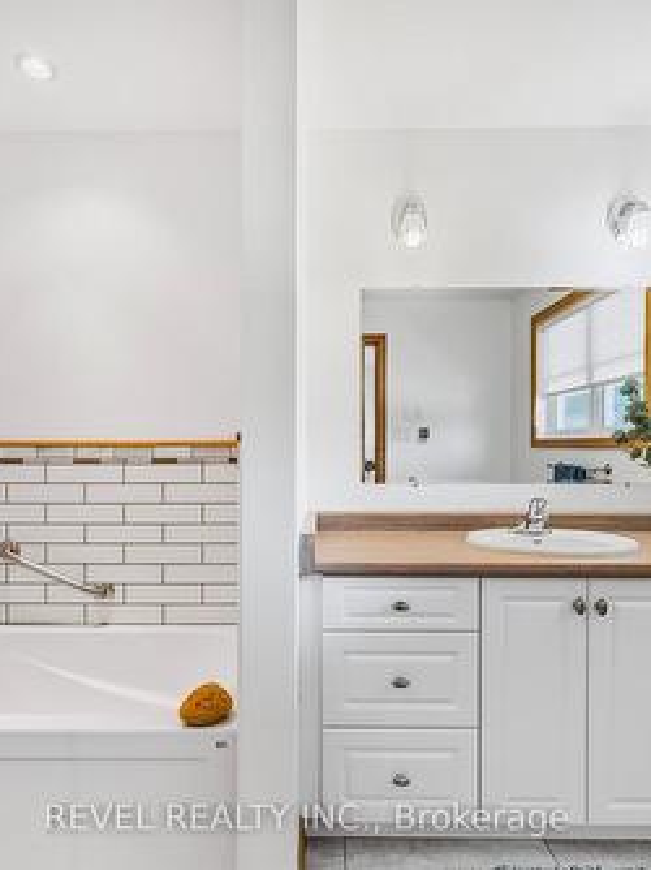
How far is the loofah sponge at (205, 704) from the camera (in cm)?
172.3
